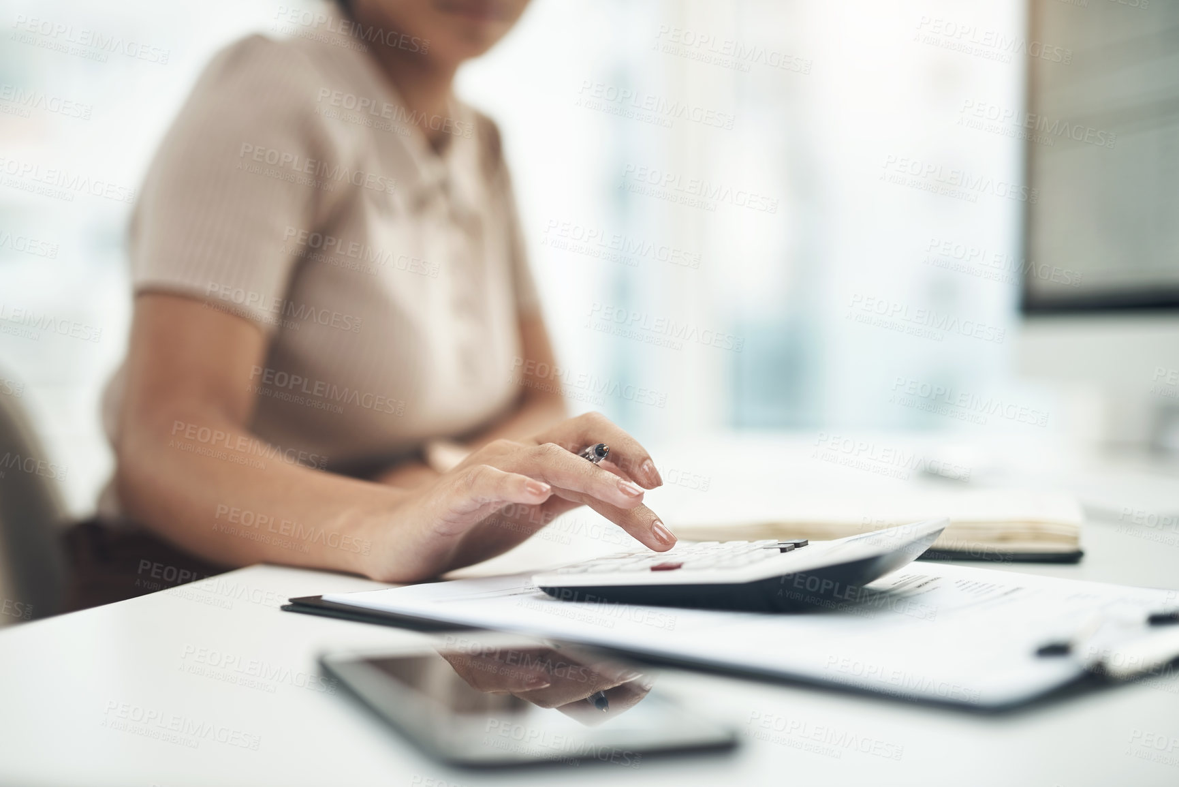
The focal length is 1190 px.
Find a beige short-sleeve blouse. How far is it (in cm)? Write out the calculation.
Pixel: (338, 248)
Opposite edges: (208, 67), (469, 428)
Size in the image = sqrt((469 - 208)^2 + (428 - 67)^2) = 445 px
Physical size: about 33.2 cm
Distance from the camera = focal length * physical size / size in the image = 1190 * 33.2 / 445 = 88.8 cm
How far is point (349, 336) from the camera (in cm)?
87.9
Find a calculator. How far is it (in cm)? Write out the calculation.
Pixel: (745, 572)
Opposite edges: (540, 587), (940, 533)
Size in the image = sqrt((940 - 540)^2 + (587 - 533)^2) = 404 px
Physical size: about 17.4 cm
Distance from the camera = focal length * physical size / size in the image = 1190 * 17.4 / 404 = 51.3 cm
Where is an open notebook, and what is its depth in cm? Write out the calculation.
Pixel: (877, 511)
Opposite edges: (676, 518), (1079, 525)
Size in the image = sqrt((1079 - 676)^2 + (525 - 518)^2) = 403 px
Physical size: about 22.9 cm
Distance from the camera = focal length * physical size / size in the image = 1190 * 22.9 / 403 = 67.6 cm
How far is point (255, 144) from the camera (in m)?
0.799
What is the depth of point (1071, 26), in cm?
117.9
